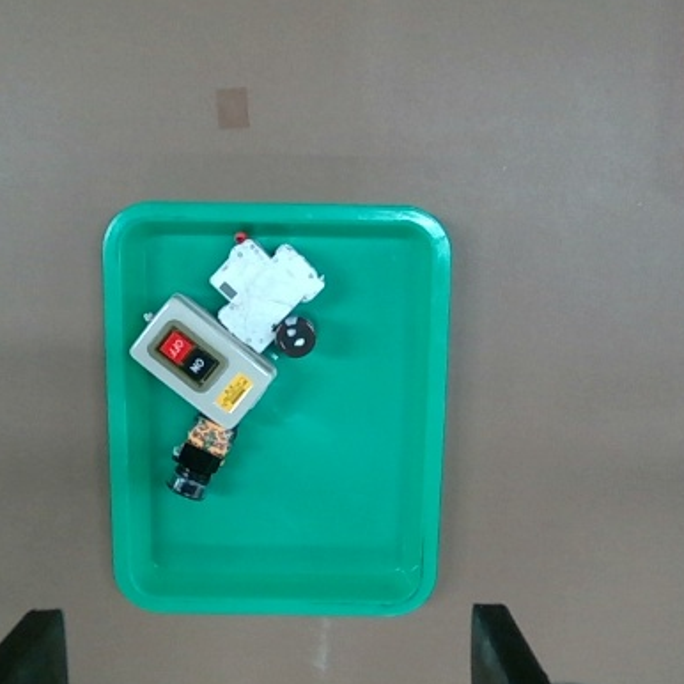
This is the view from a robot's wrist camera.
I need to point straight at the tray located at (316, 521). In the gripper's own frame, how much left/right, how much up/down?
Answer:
Right 1.0 centimeters, down 11.1 centimeters.
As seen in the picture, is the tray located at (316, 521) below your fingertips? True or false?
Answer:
False.
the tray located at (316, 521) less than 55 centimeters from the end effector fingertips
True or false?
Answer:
True.
